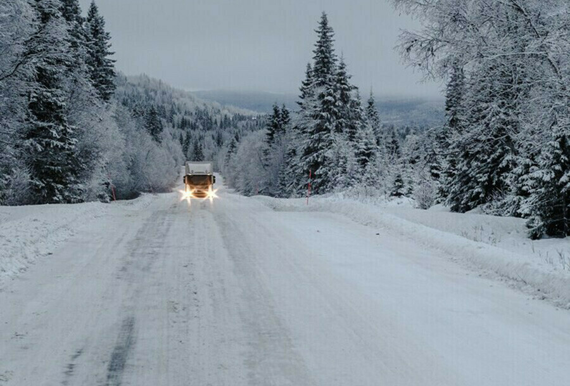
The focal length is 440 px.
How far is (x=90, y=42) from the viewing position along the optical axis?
36.4 meters

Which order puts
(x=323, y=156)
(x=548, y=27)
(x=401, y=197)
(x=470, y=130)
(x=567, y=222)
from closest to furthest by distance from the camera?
(x=548, y=27) → (x=567, y=222) → (x=470, y=130) → (x=323, y=156) → (x=401, y=197)

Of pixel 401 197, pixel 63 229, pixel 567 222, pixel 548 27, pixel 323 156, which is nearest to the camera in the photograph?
pixel 548 27

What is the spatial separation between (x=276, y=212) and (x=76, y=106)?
18717 mm

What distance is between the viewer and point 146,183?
67.1 metres

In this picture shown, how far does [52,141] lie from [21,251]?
56.9ft

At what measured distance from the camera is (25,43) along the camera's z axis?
1731 centimetres

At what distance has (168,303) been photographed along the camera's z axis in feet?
19.6

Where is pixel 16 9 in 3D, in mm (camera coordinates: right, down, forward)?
(-9329, -6351, 15148)

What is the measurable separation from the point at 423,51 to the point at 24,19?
13.7m

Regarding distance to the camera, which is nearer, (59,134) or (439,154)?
(59,134)

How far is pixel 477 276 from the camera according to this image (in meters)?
7.87

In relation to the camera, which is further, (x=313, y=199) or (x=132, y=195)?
(x=132, y=195)

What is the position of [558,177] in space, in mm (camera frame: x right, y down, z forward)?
(8847, -492, 14133)

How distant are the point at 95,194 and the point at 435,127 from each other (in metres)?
24.1

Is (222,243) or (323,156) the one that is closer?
(222,243)

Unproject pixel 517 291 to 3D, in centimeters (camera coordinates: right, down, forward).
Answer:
(373, 158, 701)

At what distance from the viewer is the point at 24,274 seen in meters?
7.15

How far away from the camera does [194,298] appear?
6.24 m

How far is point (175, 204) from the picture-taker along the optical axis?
24031mm

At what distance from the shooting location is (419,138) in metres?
16.4

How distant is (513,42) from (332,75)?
90.6 ft

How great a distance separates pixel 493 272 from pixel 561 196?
325 inches
